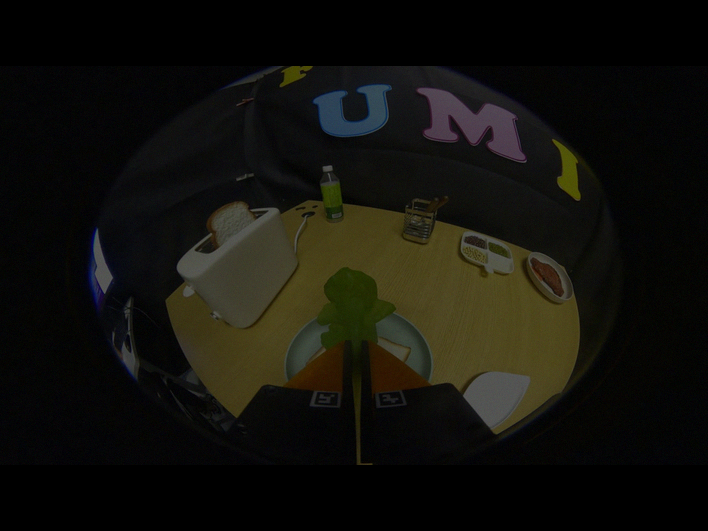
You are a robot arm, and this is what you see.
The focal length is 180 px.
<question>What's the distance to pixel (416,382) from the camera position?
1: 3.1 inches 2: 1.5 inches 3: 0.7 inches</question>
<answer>1</answer>
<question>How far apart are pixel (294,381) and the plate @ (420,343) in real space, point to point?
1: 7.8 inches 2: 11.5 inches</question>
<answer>1</answer>
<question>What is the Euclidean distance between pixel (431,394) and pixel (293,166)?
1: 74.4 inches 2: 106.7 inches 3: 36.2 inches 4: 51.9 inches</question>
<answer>3</answer>
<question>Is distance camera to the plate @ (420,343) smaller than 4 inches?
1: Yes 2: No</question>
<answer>2</answer>
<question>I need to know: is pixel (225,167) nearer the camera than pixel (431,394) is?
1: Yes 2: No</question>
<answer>2</answer>
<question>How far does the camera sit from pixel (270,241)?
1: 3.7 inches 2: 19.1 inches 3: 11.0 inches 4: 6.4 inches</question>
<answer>3</answer>
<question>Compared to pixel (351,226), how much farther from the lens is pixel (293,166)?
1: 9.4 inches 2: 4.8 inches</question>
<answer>2</answer>
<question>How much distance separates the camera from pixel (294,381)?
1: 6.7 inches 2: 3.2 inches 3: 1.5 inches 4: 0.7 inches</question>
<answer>2</answer>
